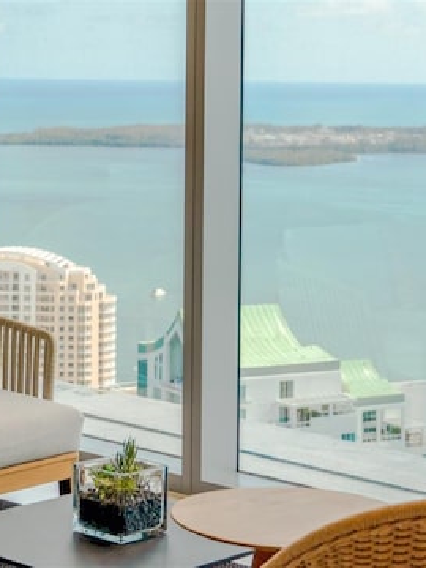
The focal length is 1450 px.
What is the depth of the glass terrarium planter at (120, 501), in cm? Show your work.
Endpoints: (73, 501), (167, 501)
Actual size ~ 21.4 cm
Apparent size = 167 - 73 = 94 px
Distance = focal length * actual size / apparent size = 1450 * 21.4 / 94 = 330.1 cm
